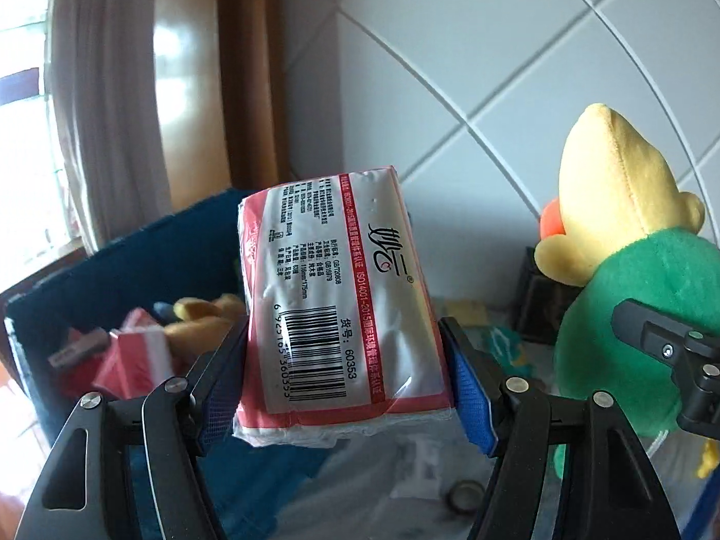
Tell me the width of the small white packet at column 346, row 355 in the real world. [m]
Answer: Roughly 0.061 m
